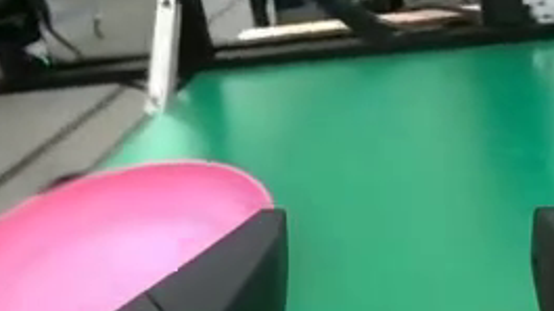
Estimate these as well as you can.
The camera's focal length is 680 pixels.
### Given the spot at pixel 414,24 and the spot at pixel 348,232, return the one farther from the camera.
The spot at pixel 414,24

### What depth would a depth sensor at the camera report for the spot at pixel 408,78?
Approx. 0.661 meters

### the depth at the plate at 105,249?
Approx. 0.460 meters

